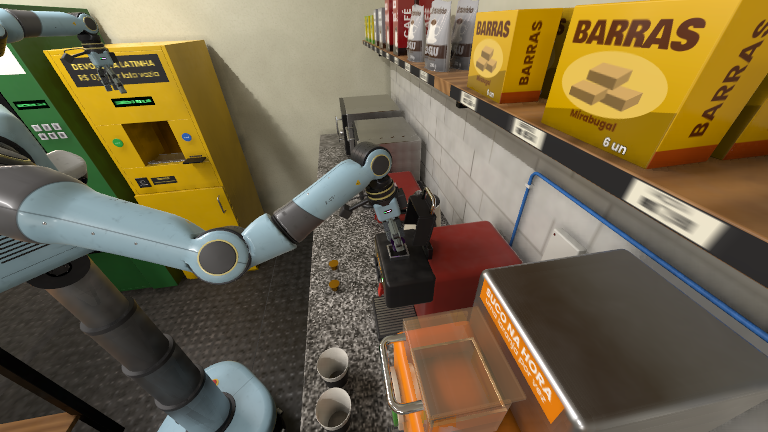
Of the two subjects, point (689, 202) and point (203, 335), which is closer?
point (689, 202)

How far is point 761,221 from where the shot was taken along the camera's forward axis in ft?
0.534

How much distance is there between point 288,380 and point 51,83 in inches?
77.74

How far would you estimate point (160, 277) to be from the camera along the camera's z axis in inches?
82.34

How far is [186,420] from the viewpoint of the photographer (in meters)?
1.044

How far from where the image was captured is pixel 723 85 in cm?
18.8

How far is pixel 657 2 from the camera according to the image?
197 mm

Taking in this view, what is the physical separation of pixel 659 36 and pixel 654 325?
0.301 m

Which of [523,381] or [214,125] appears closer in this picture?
[523,381]

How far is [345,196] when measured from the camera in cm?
51.9

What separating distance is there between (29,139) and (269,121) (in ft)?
6.054

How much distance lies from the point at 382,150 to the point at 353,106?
152.0cm

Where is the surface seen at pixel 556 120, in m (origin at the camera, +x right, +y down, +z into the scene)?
(0.188, -0.104, 0.300)

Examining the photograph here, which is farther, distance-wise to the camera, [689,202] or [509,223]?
[509,223]

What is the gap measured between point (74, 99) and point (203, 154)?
2.008ft

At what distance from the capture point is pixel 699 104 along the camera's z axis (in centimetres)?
19.4

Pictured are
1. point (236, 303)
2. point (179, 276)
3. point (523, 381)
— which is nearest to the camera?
point (523, 381)

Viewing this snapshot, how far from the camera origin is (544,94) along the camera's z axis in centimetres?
41.3

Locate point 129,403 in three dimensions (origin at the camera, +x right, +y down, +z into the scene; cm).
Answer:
(-139.4, 102.7, 150.9)

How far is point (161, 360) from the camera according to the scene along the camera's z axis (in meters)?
0.889

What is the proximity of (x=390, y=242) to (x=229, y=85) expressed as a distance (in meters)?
1.995

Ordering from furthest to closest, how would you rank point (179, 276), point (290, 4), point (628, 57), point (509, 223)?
1. point (179, 276)
2. point (290, 4)
3. point (509, 223)
4. point (628, 57)

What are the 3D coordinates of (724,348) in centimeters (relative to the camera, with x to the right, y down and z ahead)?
(36.0, 14.0, 29.1)
